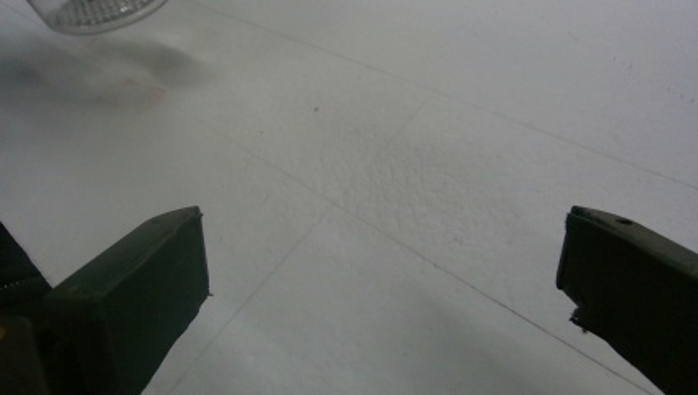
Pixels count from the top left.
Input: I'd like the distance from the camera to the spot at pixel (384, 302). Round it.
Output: 14 cm
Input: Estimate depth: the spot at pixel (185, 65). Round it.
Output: 25 cm
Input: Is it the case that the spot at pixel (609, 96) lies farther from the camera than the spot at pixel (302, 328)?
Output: yes
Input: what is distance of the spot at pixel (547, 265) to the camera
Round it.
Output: 14 cm
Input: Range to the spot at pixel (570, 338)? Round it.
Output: 13 cm
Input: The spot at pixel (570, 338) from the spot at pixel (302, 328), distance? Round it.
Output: 10 cm
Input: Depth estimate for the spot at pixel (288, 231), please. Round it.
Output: 17 cm
